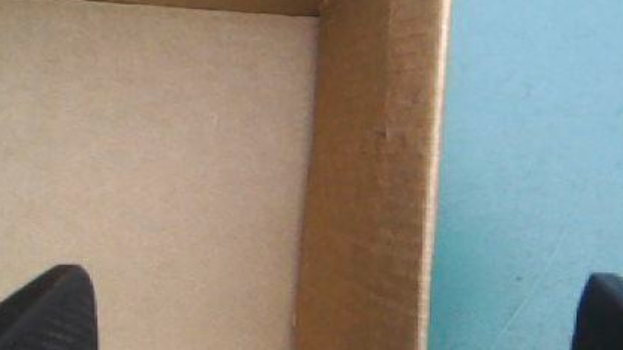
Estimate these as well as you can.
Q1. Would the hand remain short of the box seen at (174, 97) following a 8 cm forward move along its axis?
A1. yes

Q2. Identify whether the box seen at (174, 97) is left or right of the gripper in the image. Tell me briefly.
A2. To line up with the box seen at (174, 97), the gripper must shift left.

